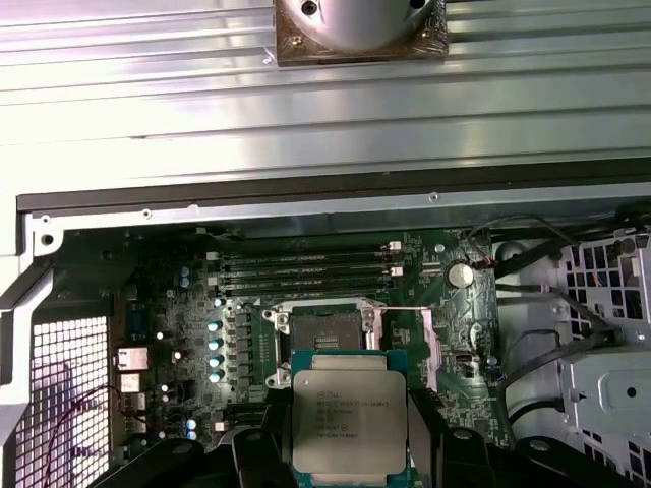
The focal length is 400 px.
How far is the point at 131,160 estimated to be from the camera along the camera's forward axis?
372 millimetres

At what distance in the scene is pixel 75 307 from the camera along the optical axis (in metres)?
0.264

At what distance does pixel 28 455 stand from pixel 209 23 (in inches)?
14.66

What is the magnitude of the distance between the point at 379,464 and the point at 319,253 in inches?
8.00

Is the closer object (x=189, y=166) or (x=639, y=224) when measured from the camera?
(x=639, y=224)

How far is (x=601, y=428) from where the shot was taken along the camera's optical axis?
245 mm

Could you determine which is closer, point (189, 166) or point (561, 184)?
point (561, 184)

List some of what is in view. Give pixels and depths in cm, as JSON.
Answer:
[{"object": "cpu cover", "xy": [431, 350], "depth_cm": 33.0}]

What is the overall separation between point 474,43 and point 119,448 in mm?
461

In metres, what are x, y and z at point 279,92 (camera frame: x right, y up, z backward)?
(-0.043, 0.148, -0.377)

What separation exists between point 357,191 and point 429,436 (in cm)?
11.4

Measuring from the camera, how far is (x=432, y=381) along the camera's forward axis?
32.8 centimetres

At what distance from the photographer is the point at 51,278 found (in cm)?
20.7

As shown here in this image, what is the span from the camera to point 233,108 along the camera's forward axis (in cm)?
37.6

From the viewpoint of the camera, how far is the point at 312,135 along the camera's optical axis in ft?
1.221

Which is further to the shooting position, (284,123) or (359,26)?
(284,123)

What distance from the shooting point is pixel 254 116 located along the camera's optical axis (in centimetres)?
37.5

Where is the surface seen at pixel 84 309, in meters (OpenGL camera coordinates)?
(-0.166, -0.042, -0.275)
